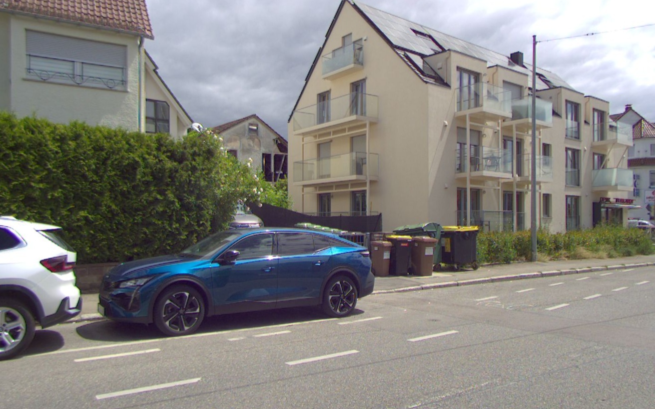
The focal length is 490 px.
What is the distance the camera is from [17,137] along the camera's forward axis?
8.91 metres

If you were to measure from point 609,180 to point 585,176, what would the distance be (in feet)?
4.30

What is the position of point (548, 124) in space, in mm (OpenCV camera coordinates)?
(12678, -4431, 29115)

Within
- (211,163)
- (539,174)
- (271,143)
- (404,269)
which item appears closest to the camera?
(211,163)

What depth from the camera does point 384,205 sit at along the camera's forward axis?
78.7 feet

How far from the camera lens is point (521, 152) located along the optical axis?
2722 cm

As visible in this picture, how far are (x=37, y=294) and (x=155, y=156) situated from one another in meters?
5.28

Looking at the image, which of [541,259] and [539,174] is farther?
[539,174]

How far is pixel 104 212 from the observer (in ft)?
32.4

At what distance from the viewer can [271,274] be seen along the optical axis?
25.2 ft

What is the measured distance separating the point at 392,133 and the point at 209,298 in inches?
699

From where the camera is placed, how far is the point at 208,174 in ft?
36.8

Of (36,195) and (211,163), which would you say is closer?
(36,195)

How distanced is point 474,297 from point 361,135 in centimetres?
1635

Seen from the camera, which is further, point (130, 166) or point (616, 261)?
point (616, 261)

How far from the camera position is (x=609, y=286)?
12.0 m

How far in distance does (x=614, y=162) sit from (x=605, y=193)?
353 centimetres

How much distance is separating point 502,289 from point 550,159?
66.9 ft

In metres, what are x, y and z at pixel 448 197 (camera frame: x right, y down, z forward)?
(5.56, -0.31, 23.08)

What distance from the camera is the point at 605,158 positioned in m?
34.0

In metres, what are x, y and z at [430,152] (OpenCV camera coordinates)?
(4.57, -2.22, 22.34)

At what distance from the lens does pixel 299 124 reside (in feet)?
87.9

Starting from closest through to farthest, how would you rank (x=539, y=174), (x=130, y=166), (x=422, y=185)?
(x=130, y=166) → (x=422, y=185) → (x=539, y=174)
